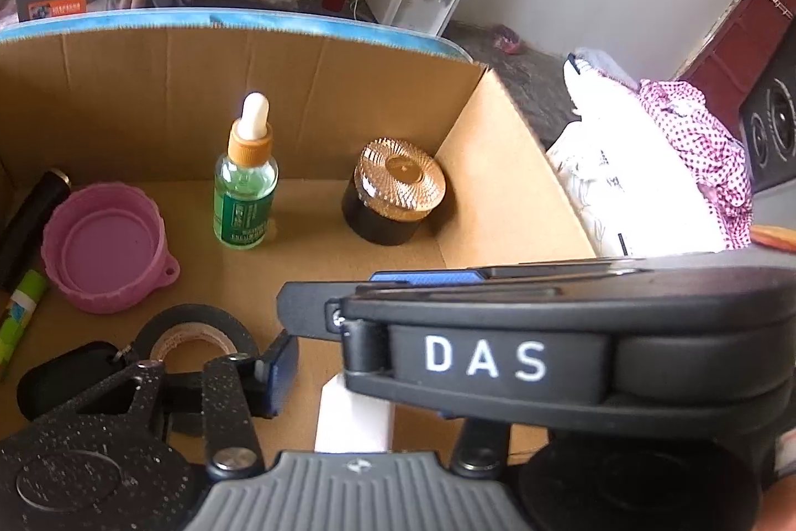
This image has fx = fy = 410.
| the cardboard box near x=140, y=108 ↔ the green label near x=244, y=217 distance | 87 mm |
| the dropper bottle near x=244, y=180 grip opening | 32 mm |
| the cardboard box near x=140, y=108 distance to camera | 197 mm |
